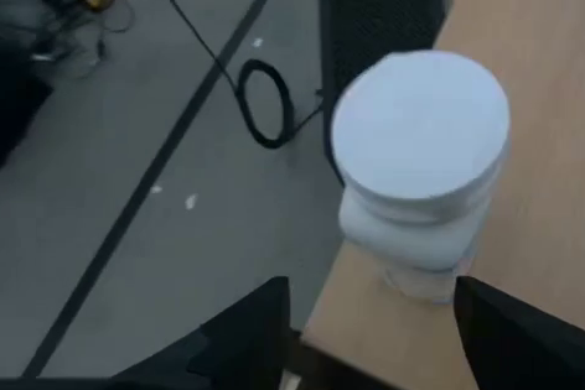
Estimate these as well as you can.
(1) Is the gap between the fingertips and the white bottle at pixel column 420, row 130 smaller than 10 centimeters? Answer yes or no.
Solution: yes
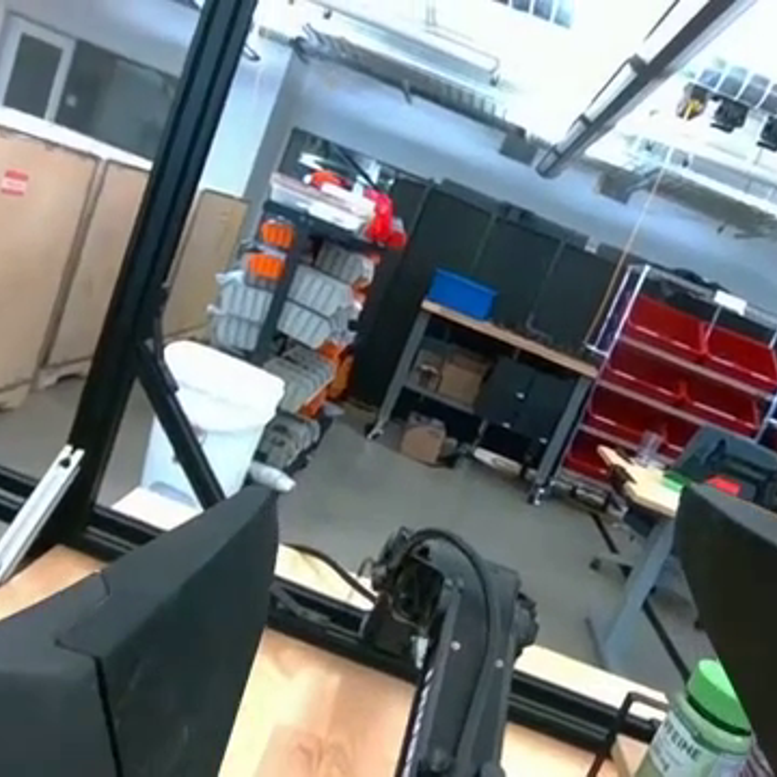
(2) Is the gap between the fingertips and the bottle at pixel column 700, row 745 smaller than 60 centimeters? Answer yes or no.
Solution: yes
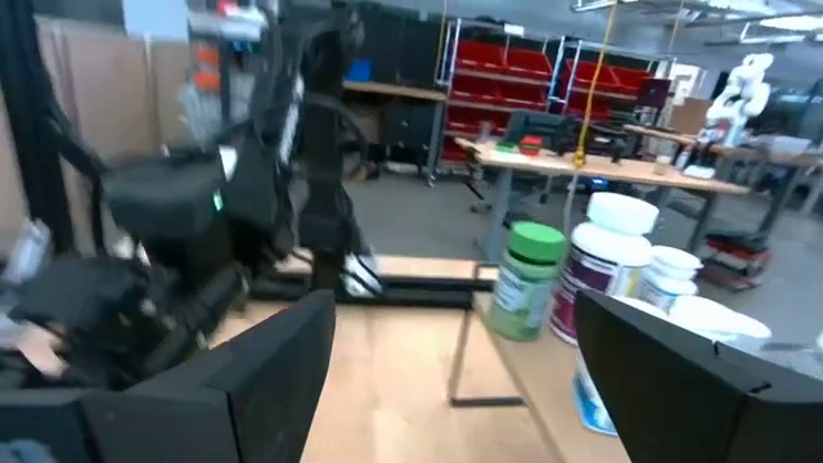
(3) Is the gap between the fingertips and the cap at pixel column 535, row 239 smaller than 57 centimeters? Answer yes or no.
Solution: yes
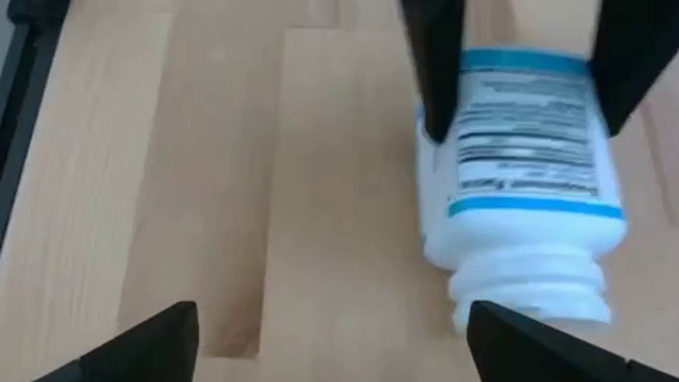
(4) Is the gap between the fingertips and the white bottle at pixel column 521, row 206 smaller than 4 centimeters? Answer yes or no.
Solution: no
